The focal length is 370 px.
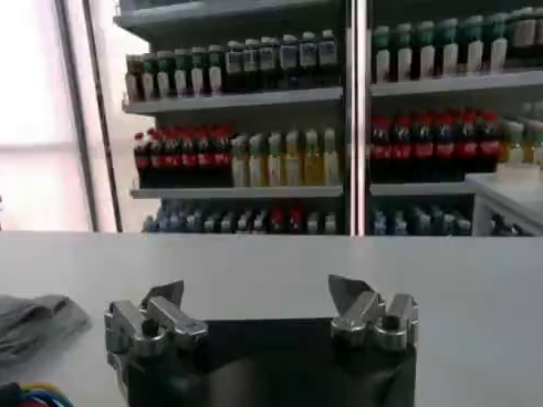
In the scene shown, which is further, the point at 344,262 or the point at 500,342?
the point at 344,262

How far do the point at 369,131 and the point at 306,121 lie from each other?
1.676 feet

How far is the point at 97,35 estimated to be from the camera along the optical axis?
6.542 ft

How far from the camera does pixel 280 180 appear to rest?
145.3cm

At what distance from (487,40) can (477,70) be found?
96 mm

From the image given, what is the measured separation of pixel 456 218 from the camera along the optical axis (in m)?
1.385

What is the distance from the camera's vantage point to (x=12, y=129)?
2.279 meters

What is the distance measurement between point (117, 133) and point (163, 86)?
796 millimetres

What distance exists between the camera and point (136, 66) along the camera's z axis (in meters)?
1.500

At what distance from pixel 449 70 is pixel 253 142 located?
736 millimetres

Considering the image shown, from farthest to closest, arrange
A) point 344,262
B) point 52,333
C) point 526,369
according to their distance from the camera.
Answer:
1. point 344,262
2. point 52,333
3. point 526,369

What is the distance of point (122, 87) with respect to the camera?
2.045 meters

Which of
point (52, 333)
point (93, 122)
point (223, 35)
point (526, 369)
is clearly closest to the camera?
point (526, 369)

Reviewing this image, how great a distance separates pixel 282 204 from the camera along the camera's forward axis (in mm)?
1624

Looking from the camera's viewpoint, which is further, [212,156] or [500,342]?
[212,156]

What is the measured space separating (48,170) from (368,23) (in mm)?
2120

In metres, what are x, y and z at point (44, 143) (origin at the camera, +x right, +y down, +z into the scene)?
(-1.457, -0.387, 2.261)

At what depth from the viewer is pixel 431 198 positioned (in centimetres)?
152.3

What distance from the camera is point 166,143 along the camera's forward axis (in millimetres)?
1518

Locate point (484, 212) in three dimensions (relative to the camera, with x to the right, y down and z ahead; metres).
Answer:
(0.650, 0.029, 1.153)

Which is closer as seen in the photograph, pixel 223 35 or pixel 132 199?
pixel 223 35

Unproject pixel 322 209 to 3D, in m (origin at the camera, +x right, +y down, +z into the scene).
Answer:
(0.215, 0.027, 1.591)

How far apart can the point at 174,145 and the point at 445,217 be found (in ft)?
3.584
